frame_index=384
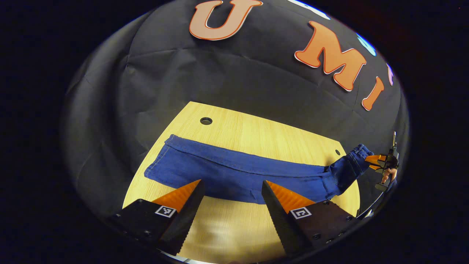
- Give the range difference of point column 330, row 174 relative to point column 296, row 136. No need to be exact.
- about -226 mm
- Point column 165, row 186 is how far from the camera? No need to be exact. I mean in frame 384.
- about 259 mm
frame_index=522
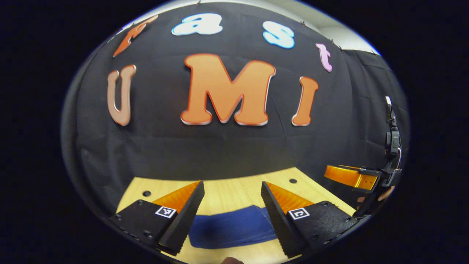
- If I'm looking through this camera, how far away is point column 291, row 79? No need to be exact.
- about 447 mm
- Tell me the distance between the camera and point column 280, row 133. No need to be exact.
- about 583 mm
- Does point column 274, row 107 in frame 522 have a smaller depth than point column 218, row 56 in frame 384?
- no
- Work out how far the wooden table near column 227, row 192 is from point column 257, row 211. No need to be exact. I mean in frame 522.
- about 213 mm
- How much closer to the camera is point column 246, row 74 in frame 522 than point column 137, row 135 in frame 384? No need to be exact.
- 153 mm
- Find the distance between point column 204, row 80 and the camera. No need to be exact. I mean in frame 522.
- about 397 mm
